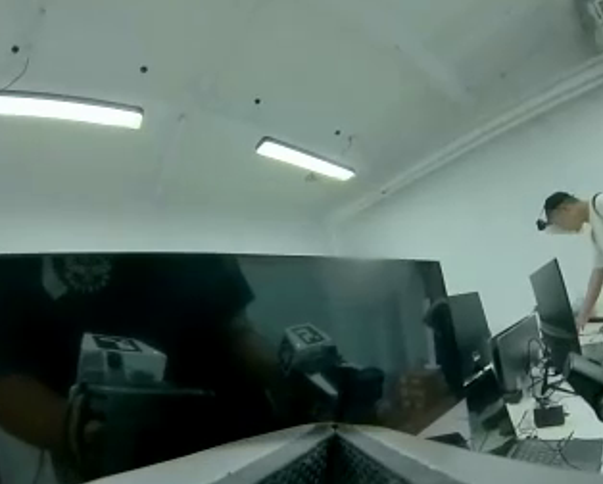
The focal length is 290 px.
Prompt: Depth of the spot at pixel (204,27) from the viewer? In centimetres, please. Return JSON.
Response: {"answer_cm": 207.1}

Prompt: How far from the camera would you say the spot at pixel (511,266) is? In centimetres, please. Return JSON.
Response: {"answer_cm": 270.7}

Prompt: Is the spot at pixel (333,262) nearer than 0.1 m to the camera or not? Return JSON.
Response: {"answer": false}

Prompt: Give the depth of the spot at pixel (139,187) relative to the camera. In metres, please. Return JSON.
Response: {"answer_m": 3.294}

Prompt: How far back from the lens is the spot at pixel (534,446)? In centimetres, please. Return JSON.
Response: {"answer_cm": 44.7}

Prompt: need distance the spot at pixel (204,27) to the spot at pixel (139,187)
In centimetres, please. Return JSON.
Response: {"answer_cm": 196.4}

